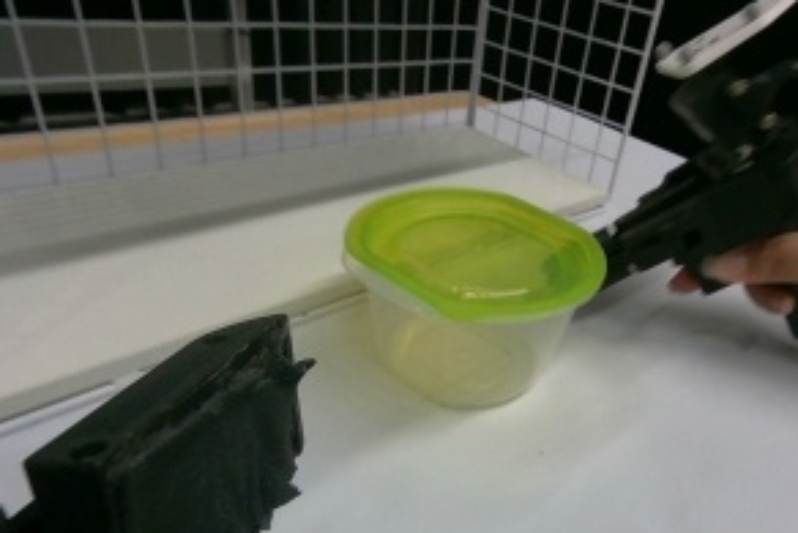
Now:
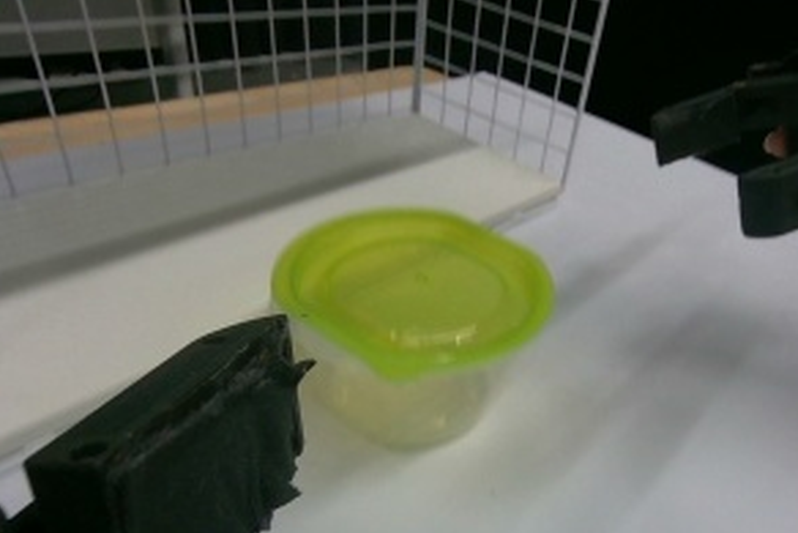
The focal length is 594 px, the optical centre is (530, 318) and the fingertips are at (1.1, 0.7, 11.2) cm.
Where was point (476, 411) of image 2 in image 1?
[527, 380]
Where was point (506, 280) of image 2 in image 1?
[558, 251]
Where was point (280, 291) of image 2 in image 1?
[352, 246]
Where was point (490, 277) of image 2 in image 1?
[543, 248]
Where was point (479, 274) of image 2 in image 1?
[533, 246]
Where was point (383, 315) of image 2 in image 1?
[446, 273]
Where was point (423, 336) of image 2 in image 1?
[481, 292]
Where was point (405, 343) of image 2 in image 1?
[465, 295]
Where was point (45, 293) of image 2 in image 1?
[135, 254]
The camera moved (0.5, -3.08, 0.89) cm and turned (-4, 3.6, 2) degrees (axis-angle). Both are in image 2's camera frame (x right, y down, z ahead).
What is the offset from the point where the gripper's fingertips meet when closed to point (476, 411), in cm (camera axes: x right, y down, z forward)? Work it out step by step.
Match in image 1: (527, 380)
Lens distortion: small
Without the rotation = (527, 380) rotated by (4, -3.6, -2) degrees = (491, 339)
Parallax in y = 339 − 411 = -72 px
Pixels from centre = 339 − 318 = 21 px
Depth = (focal length × move down − pixels from centre × move ahead) / parallax = (594 × (-3.08) − 21 × 0.89) / (-72) = (-1829.52 − 18.69) / (-72) = -1848.21 / (-72) = 25.7 cm
Right of the camera = (x − centre x) × depth / focal length = (476 − 530) × 25.7 / 594 = -2.3 cm
Down from the camera = (y − centre y) × depth / focal length = (411 − 318) × 25.7 / 594 = 4.0 cm
Offset = (right, down, depth) − fingertips = (-2.3, 4.0, 25.7) − (1.1, 0.7, 11.2) = (-3.4, 3.3, 14.5) cm
Would closing now pinch that exact spot? no
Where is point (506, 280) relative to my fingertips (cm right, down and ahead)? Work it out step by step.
Match in image 1: (558, 251)
Lens distortion: small
Without the rotation = (558, 251) rotated by (4, -3.6, -2) degrees = (518, 208)
Parallax in y = 208 − 280 = -72 px
Pixels from centre = 208 − 318 = -110 px
Depth = (focal length × move down − pixels from centre × move ahead) / parallax = (594 × (-3.08) − (-110) × 0.89) / (-72) = (-1829.52 − (-97.9)) / (-72) = -1731.62 / (-72) = 24.1 cm
Right of the camera = (x − centre x) × depth / focal length = (506 − 530) × 24.1 / 594 = -1.0 cm
Down from the camera = (y − centre y) × depth / focal length = (280 − 318) × 24.1 / 594 = -1.5 cm
Offset = (right, down, depth) − fingertips = (-1.0, -1.5, 24.1) − (1.1, 0.7, 11.2) = (-2.1, -2.2, 12.9) cm
Would closing now pinch that exact spot? no
